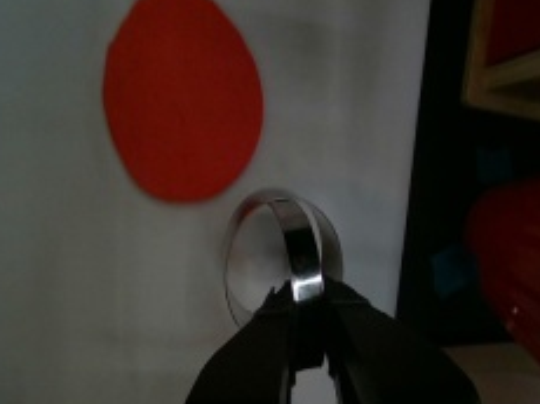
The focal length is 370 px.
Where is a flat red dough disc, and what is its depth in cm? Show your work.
Location: (184, 90)
Opposite edges: (106, 113), (257, 70)
Size in pixels = √((257 - 106)² + (113 - 70)²) = 157 px
Actual size ≈ 9.2 cm
Distance = focal length × actual size / size in pixels = 370 × 9.2 / 157 = 21.7 cm
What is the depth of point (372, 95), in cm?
23.7
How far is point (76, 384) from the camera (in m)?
0.234
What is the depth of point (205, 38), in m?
0.219
